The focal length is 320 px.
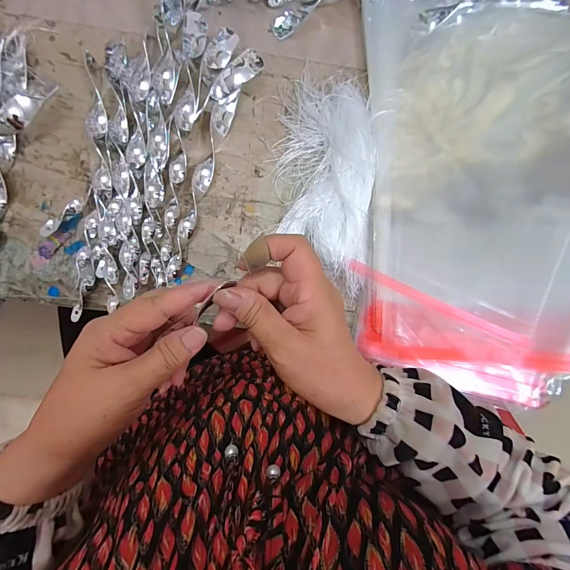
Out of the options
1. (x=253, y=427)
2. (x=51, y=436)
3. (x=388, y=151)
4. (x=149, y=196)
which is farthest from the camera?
(x=388, y=151)

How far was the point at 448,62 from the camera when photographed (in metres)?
0.41

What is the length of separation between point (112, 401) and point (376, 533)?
16.4 cm

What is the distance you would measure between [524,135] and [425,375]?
0.33 m

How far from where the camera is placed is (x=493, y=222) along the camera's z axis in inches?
14.07

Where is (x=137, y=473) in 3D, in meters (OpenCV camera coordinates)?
(-0.106, 0.137, 0.227)

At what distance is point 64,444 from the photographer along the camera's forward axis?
0.17m

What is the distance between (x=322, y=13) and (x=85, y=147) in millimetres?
321

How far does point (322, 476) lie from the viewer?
0.21m

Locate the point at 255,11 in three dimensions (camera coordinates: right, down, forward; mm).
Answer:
(-35, -323, 384)

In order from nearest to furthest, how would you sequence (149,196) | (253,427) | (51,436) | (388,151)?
(51,436)
(253,427)
(149,196)
(388,151)

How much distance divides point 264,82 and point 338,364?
34.2 cm

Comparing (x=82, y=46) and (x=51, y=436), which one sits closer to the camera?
(x=51, y=436)

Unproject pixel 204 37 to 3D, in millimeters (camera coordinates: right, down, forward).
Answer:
(-84, -259, 341)

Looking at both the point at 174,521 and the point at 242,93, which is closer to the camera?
the point at 174,521

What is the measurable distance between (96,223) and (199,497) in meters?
0.27

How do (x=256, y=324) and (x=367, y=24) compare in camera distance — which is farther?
(x=367, y=24)

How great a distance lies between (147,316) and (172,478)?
0.364 ft

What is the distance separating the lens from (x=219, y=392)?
0.951ft

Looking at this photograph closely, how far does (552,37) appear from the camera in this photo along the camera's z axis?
0.40m

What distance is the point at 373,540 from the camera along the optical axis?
0.554 ft

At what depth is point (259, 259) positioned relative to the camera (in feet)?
0.65

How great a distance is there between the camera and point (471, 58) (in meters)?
0.41
